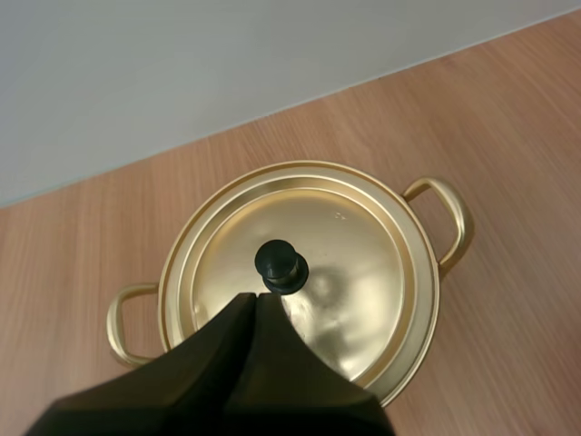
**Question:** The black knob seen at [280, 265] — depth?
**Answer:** 18.8 cm

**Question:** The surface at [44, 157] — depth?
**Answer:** 34.4 cm

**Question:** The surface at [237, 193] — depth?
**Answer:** 25.4 cm

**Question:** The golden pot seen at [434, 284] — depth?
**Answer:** 19.0 cm

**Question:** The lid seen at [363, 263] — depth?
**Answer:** 20.9 cm

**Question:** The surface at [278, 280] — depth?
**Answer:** 18.9 cm

